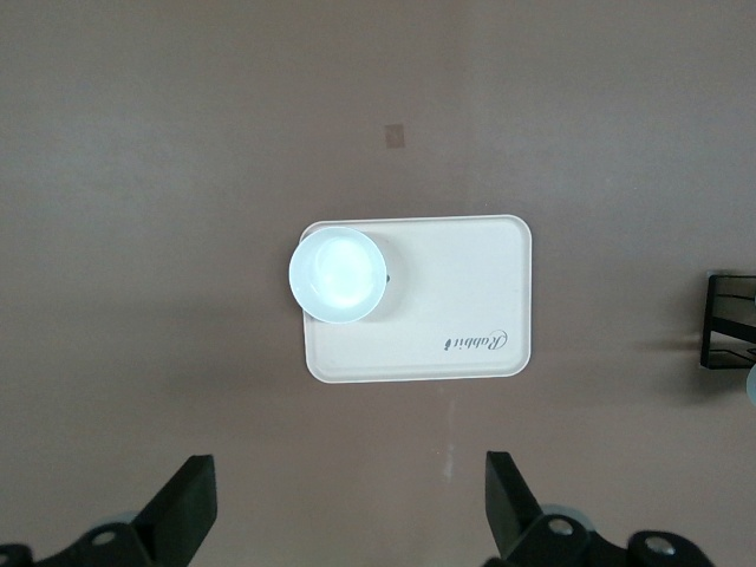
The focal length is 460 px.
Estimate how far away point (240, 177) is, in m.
0.595
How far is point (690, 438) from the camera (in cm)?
64.9
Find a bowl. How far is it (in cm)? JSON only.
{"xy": [337, 274], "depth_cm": 59.3}
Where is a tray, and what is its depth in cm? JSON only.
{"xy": [473, 295], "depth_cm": 61.8}
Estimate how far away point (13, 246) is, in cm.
60.5
